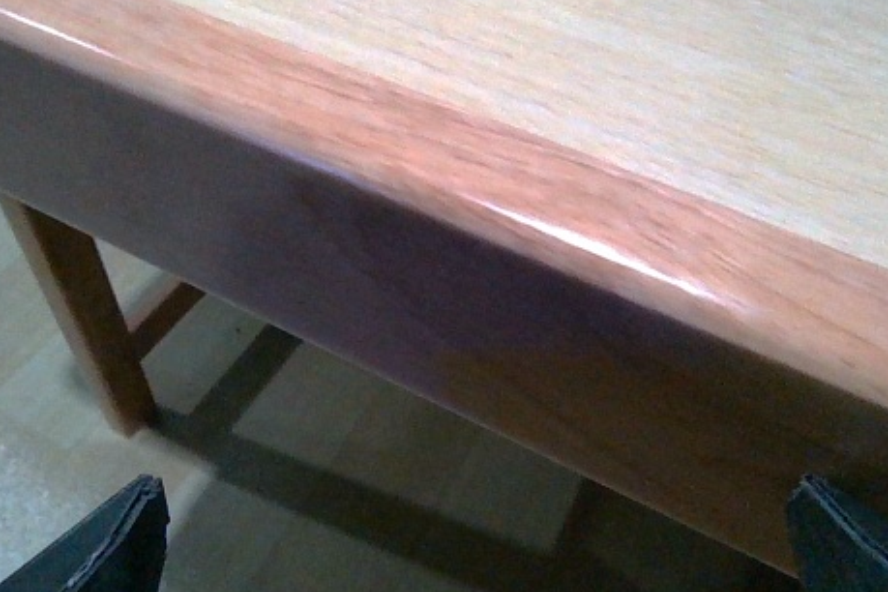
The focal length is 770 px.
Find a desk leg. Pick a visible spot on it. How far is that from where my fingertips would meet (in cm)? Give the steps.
Where the fingertips would meet: at (471, 505), depth ≈ 10.0 cm
Desk leg: at (64, 256), depth ≈ 64.5 cm
Ahead = object depth − fingertip depth = 64.5 − 10.0 = 54.5 cm
Right of the fingertips ≈ -29.9 cm
Down from the fingertips ≈ -8.6 cm
Total distance = √(ahead² + right² + down²) = √(54.5² + (-29.9)² + (-8.6)²) = 62.8 cm
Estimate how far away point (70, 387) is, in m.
0.908
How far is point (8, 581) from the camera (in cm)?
7.7
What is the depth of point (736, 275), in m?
0.095
